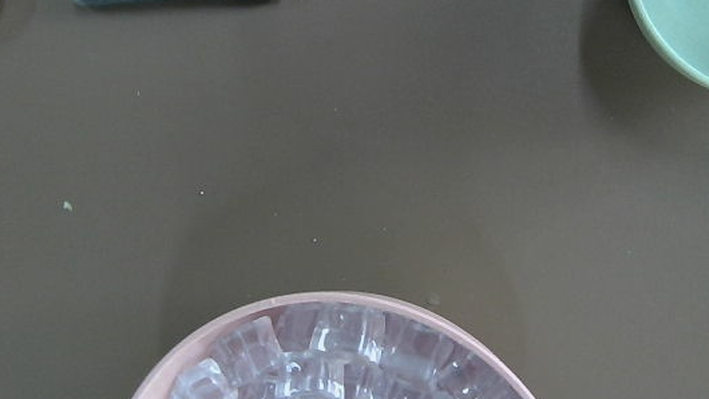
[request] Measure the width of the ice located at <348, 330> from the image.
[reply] 2.0 centimetres
